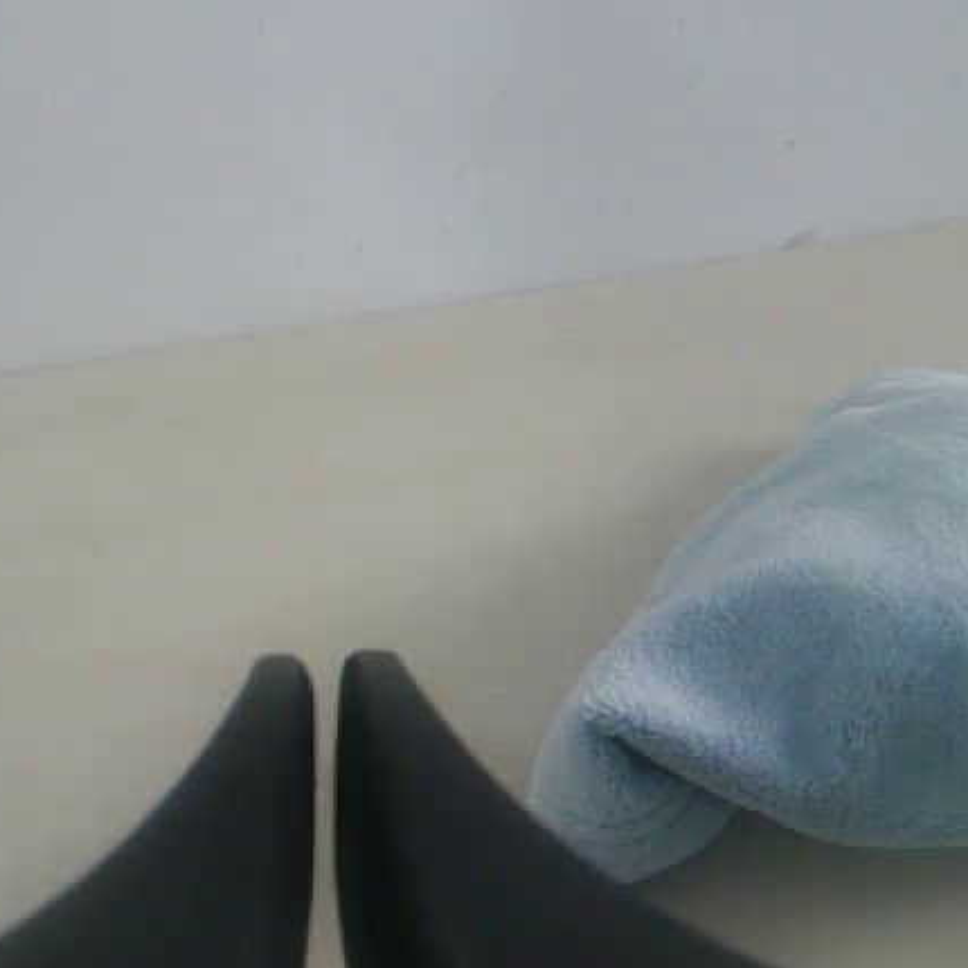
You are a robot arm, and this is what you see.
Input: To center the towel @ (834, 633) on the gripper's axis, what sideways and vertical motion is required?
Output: You'd move 12.4 centimetres to the right and 5.7 centimetres down.
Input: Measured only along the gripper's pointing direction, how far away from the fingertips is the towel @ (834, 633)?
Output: Around 14.3 centimetres to go.
